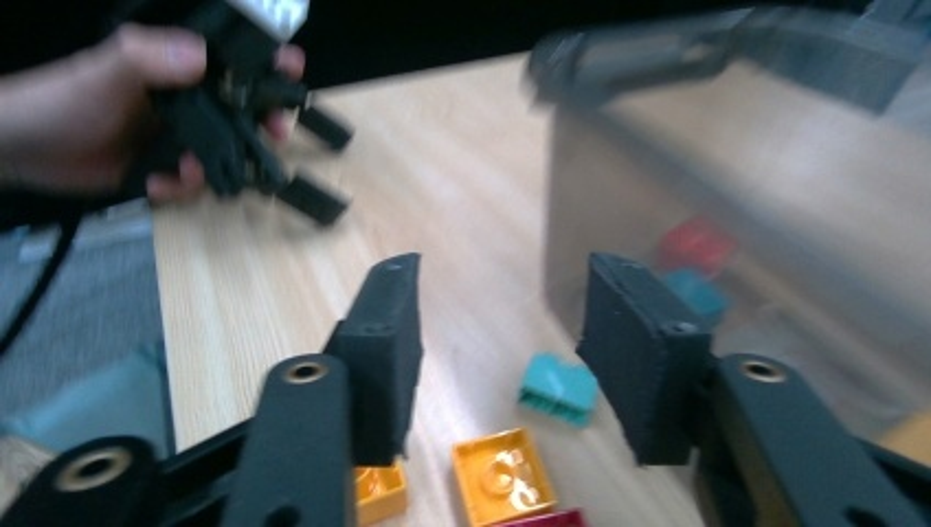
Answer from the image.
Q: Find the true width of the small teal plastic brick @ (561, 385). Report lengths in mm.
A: around 31 mm
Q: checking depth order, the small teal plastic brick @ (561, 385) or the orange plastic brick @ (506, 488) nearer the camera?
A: the orange plastic brick
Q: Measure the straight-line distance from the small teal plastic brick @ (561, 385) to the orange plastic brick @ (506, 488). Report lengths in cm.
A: around 4.9 cm
